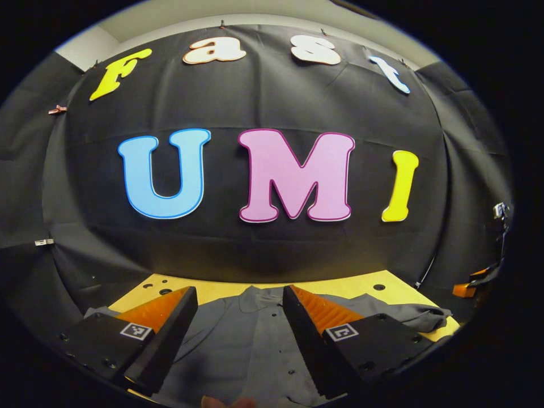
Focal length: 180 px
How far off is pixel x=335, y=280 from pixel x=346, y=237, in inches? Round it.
I'd say 9 inches.
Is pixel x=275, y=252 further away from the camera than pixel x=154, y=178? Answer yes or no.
yes
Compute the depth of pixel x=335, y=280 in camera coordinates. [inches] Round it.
Maybe 27 inches.
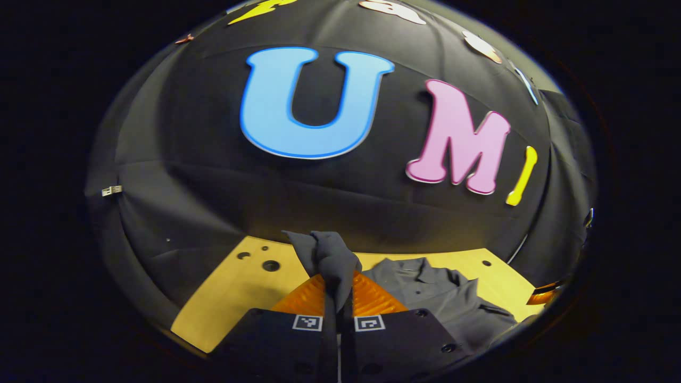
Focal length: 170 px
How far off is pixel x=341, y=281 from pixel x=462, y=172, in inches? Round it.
I'd say 18 inches.
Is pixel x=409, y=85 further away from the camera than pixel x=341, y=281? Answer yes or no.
yes
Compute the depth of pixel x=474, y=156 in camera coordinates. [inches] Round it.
Maybe 15 inches.
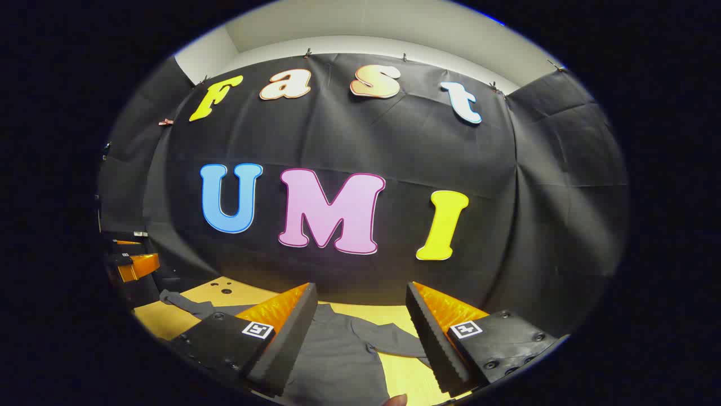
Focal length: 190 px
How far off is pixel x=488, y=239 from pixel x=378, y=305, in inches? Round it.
I'd say 24 inches.
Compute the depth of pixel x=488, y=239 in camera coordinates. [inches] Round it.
Maybe 26 inches.
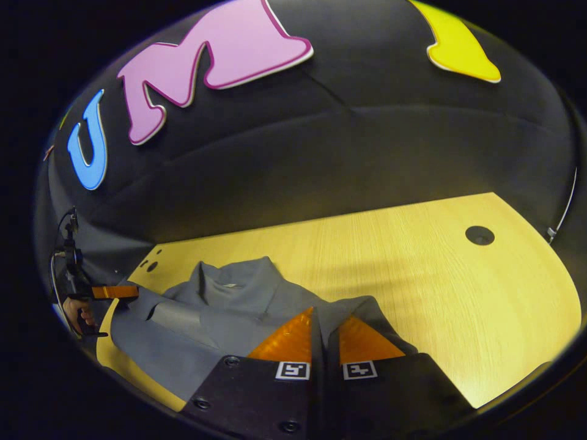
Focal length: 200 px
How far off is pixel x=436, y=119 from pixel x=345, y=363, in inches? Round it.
I'd say 14 inches.
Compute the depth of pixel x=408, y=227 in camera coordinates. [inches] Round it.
Maybe 12 inches.
